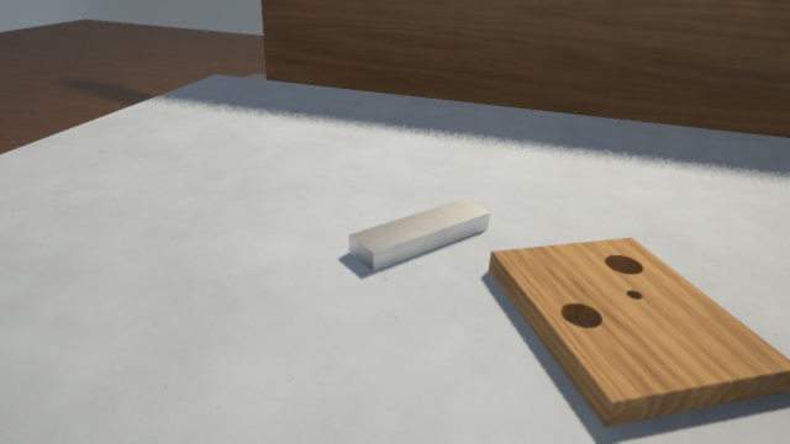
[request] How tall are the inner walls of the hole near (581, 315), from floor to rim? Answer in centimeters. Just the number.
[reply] 0.8
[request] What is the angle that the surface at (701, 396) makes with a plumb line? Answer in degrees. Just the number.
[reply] 0
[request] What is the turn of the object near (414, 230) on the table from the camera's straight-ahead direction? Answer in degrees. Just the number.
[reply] 51
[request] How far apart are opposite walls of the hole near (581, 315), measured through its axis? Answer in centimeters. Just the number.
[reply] 1.8
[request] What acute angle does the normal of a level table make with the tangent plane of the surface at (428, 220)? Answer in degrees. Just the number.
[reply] 90
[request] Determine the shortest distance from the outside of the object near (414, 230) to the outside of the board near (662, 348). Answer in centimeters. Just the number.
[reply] 3.3
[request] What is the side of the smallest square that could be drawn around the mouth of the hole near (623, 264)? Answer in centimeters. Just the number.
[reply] 1.9
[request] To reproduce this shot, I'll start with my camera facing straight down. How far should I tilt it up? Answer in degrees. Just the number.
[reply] 62
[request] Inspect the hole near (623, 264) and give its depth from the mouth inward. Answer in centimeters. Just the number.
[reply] 0.8
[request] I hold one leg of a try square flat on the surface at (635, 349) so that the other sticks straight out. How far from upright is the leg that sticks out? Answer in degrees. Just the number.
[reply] 0
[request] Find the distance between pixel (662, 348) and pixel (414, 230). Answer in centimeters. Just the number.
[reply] 13.6
